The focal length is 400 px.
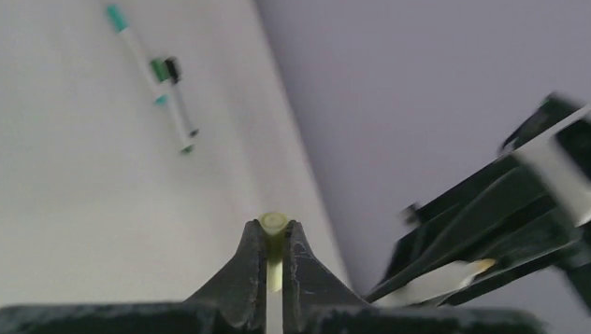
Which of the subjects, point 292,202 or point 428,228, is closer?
point 428,228

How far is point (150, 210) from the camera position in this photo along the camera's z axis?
0.41m

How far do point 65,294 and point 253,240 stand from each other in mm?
270

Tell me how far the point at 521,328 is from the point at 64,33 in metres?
0.47

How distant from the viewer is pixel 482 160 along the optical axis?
69.7 cm

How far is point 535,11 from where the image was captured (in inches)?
25.64

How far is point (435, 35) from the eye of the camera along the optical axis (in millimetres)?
718

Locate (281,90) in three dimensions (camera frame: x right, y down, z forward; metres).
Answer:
(-0.029, -0.149, 0.788)

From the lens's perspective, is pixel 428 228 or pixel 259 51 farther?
pixel 259 51

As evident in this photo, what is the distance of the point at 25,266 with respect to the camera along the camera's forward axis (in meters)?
0.29

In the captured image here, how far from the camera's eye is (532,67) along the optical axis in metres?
0.66

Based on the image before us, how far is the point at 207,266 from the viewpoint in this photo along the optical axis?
45.7 centimetres

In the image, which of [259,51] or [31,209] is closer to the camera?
[31,209]

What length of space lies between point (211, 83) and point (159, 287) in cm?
31.7

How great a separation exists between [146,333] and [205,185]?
48.2 centimetres

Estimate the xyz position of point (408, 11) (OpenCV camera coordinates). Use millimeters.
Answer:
(200, -277, 734)

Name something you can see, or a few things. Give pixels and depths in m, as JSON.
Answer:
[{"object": "black-capped pen", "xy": [185, 109], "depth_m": 0.519}, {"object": "teal-capped pen", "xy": [128, 41], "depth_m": 0.465}, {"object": "yellow-green pen cap", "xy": [275, 224], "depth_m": 0.138}]

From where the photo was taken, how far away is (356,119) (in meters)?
0.79
